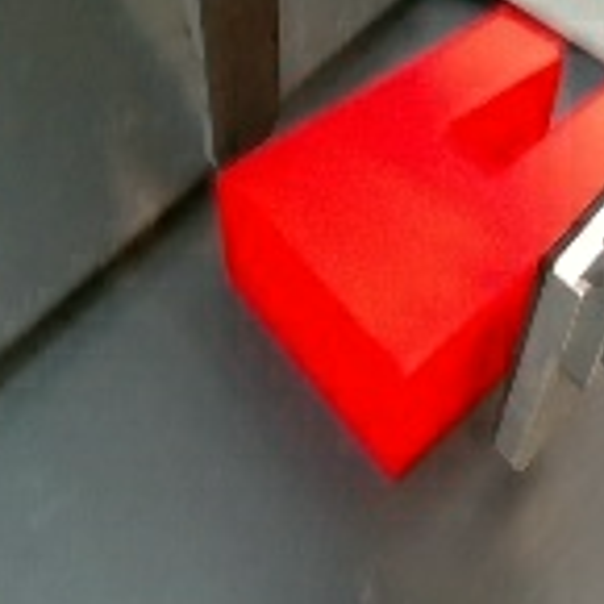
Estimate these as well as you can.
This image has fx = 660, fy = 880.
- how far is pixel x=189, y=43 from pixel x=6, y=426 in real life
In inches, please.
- Roughly 3.5 inches in a straight line.
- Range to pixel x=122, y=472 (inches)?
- Maybe 5.4 inches.
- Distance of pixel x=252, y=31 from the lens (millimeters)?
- Looks like 155 millimeters.
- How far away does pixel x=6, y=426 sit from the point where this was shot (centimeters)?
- Around 14.4 centimeters.
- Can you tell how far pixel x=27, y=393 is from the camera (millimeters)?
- 150 millimeters.
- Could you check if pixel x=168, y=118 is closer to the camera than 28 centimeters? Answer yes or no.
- yes
